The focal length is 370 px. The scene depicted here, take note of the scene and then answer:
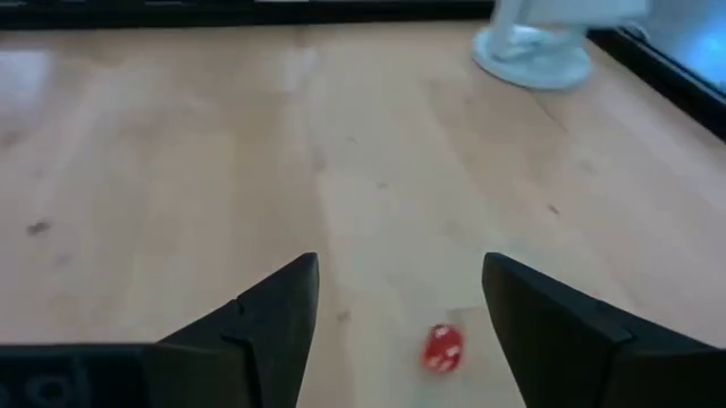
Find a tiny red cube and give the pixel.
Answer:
(442,348)

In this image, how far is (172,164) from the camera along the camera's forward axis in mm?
217

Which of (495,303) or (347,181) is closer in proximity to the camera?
(495,303)

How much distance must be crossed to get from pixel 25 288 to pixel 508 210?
9.54 inches

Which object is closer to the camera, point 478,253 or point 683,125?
point 478,253

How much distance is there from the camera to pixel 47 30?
12.08 inches

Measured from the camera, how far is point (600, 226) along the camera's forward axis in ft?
0.69

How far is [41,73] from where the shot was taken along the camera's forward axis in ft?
0.88

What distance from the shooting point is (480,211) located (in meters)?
0.21

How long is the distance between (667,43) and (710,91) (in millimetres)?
93

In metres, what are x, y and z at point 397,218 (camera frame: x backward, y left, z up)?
(-0.203, -0.018, -0.007)

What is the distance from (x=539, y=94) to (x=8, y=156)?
36.8 centimetres

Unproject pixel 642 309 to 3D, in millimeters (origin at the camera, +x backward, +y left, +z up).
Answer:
(-175, -135, -51)

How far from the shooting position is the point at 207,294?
0.540ft

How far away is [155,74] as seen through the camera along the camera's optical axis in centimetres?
27.7

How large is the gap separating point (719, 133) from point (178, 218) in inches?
15.06

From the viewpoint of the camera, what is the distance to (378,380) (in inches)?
5.74

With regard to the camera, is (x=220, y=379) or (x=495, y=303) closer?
(x=220, y=379)
